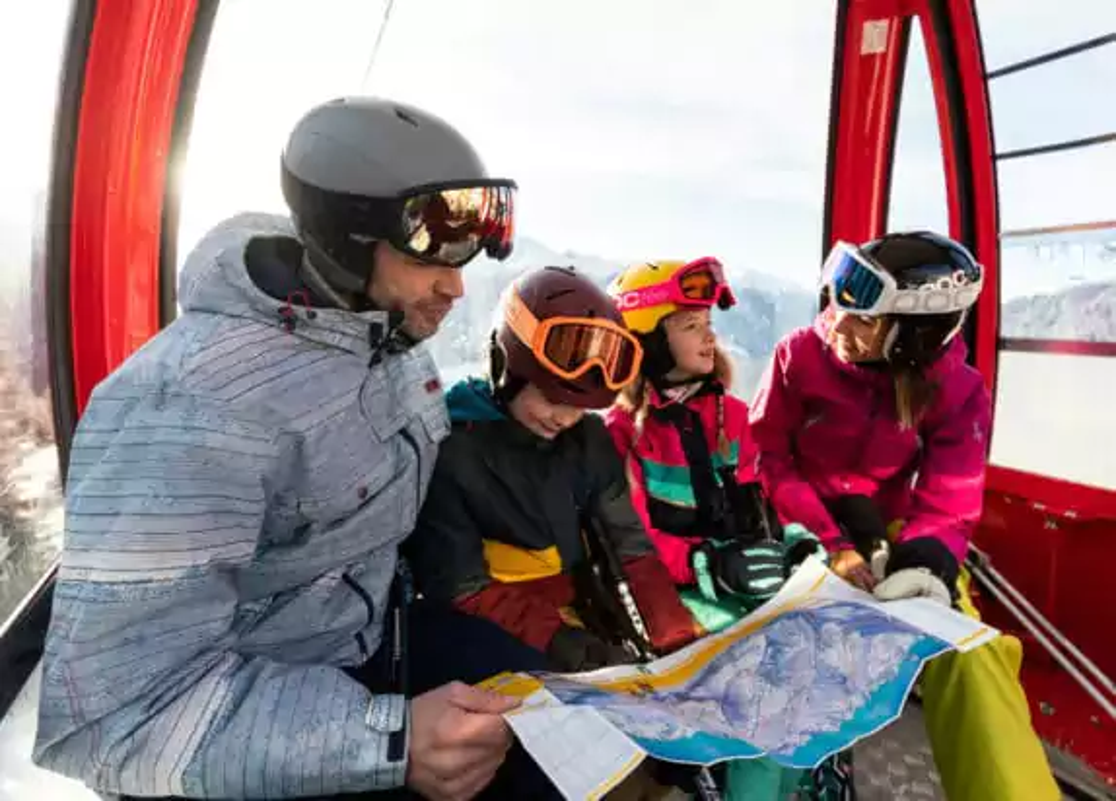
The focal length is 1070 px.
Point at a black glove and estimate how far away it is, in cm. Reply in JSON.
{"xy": [743, 568], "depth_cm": 177.7}
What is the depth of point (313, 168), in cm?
131.8
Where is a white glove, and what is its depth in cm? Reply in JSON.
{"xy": [912, 586], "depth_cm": 170.7}
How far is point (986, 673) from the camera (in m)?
1.527
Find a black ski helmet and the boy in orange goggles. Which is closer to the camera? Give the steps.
Black ski helmet: at (372, 181), depth ~ 129.7 cm
Boy in orange goggles: at (545, 481), depth ~ 176.1 cm
Comparison: 129.7 < 176.1
Answer: black ski helmet
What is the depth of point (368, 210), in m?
1.294
